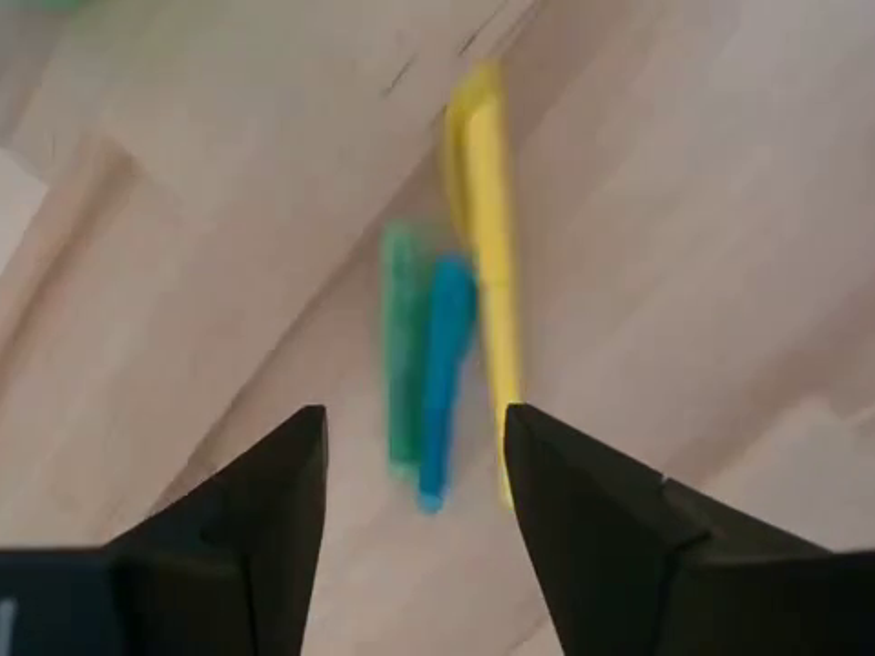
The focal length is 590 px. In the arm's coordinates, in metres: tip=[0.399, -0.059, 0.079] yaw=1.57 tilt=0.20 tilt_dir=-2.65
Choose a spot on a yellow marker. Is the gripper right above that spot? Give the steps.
Yellow marker: pixel (482, 257)
Spot straight below the gripper: (424, 348)
Offset right in the picture ≈ 0.017 m
Offset up in the picture ≈ 0.029 m
Picture right, in the arm's axes = (cos(yaw), sin(yaw)) = (cos(1.57), sin(1.57)) = (0.001, 1.000)
Picture up, in the arm's axes = (-sin(yaw), cos(yaw)) = (-1.000, 0.001)
Move = offset right · picture right + offset up · picture up = 0.017 · (0.001, 1.000) + 0.029 · (-1.000, 0.001) = (-0.029, 0.017) m
Target = tip + move = (0.399, -0.059) + (-0.029, 0.017) = (0.370, -0.042) m
Length of the move = √((-0.029)² + 0.017²) = 0.034 m
Lined up (within 0.02 m)? 0.034 ≥ 0.02, so no
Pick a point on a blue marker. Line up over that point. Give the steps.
Blue marker: pixel (445, 372)
Spot straight below the gripper: (424, 348)
Offset right in the picture ≈ 0.006 m
Offset up in the picture ≈ -0.008 m
Picture right, in the arm's axes = (cos(yaw), sin(yaw)) = (cos(1.57), sin(1.57)) = (0.001, 1.000)
Picture up, in the arm's axes = (-sin(yaw), cos(yaw)) = (-1.000, 0.001)
Move = offset right · picture right + offset up · picture up = 0.006 · (0.001, 1.000) + (-0.008) · (-1.000, 0.001) = (0.008, 0.006) m
Target = tip + move = (0.399, -0.059) + (0.008, 0.006) = (0.407, -0.053) m
Length of the move = √(0.008² + 0.006²) = 0.010 m
Lined up to begin with (within 0.02 m)? 0.010 < 0.02, so yes
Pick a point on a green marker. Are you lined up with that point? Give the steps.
Green marker: pixel (400, 356)
Spot straight below the gripper: (424, 348)
Offset right in the picture ≈ -0.009 m
Offset up in the picture ≈ -0.004 m
Picture right, in the arm's axes = (cos(yaw), sin(yaw)) = (cos(1.57), sin(1.57)) = (0.001, 1.000)
Picture up, in the arm's axes = (-sin(yaw), cos(yaw)) = (-1.000, 0.001)
Move = offset right · picture right + offset up · picture up = -0.009 · (0.001, 1.000) + (-0.004) · (-1.000, 0.001) = (0.004, -0.009) m
Target = tip + move = (0.399, -0.059) + (0.004, -0.009) = (0.403, -0.068) m
Length of the move = √(0.004² + (-0.009)²) = 0.010 m
Lined up (within 0.02 m)? 0.010 < 0.02, so yes
